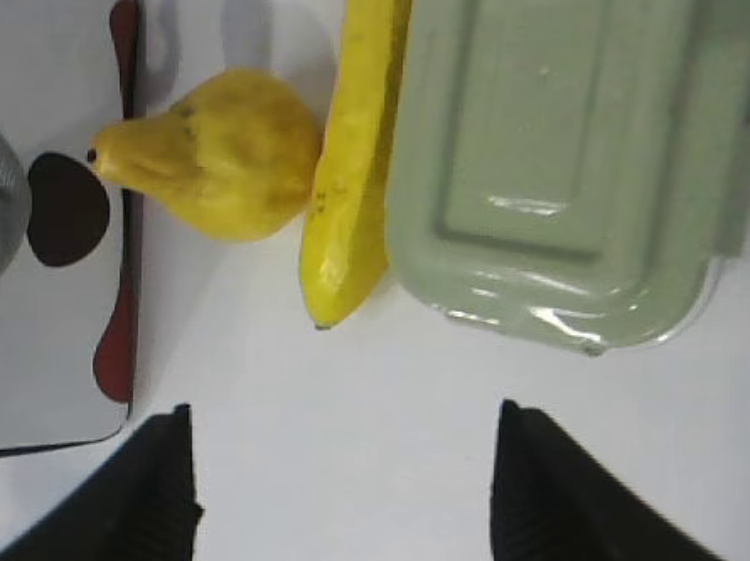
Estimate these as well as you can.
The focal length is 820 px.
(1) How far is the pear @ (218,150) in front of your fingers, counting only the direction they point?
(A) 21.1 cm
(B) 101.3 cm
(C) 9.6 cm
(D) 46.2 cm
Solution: (A) 21.1 cm
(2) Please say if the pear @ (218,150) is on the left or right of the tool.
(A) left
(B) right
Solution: (A) left
